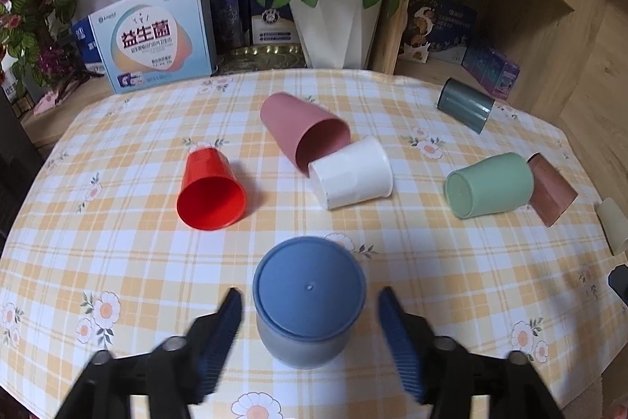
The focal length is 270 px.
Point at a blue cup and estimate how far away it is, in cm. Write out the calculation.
Pixel: (309, 301)
Endpoints: (253, 277), (354, 323)
Span in pixels = sqrt((354 - 253)^2 + (323 - 277)^2) = 111 px
True span: about 5.1 cm
Depth = focal length * true span / span in pixels = 270 * 5.1 / 111 = 12.4 cm
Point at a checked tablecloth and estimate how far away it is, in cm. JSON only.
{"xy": [93, 245], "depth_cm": 23.9}
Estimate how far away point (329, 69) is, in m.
0.452
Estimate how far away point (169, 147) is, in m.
0.328
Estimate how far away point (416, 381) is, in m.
0.063
